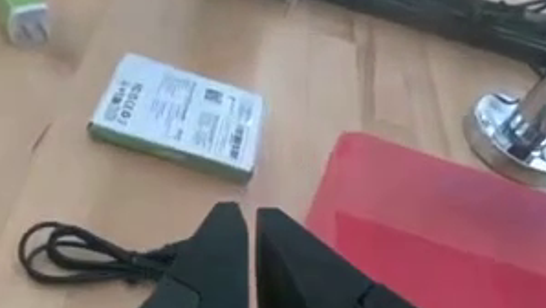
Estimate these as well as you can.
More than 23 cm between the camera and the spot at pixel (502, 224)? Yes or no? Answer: Yes
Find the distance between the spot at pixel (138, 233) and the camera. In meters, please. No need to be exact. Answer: Roughly 0.37 m
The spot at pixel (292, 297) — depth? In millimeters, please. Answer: Roughly 78 mm
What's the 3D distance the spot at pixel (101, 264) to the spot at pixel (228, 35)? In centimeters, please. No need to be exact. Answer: Roughly 27 cm
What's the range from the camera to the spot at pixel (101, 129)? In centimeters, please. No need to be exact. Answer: Roughly 40 cm
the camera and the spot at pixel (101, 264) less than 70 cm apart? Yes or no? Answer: Yes
